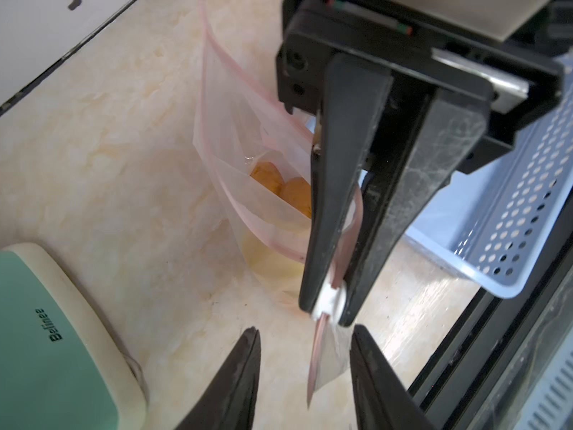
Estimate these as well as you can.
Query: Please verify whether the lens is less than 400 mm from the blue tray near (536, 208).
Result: Yep.
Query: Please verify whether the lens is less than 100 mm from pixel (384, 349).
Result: Nope.
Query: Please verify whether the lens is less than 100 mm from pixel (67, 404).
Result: Nope.
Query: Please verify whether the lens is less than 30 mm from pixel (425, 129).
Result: Nope.
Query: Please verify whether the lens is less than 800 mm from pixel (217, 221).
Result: Yep.
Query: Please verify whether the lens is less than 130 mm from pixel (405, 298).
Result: Nope.
